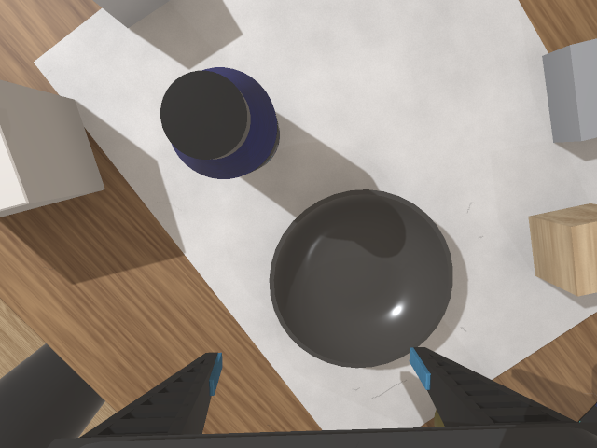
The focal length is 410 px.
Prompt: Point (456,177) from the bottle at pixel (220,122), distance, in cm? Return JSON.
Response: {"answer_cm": 19.4}

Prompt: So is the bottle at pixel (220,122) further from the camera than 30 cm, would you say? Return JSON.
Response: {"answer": false}

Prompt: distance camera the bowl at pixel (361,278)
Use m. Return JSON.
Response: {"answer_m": 0.288}

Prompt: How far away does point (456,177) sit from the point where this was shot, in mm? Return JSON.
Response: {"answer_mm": 283}

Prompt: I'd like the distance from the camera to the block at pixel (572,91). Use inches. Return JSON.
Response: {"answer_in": 9.9}

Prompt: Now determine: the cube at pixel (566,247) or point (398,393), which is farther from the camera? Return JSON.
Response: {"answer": "point (398,393)"}

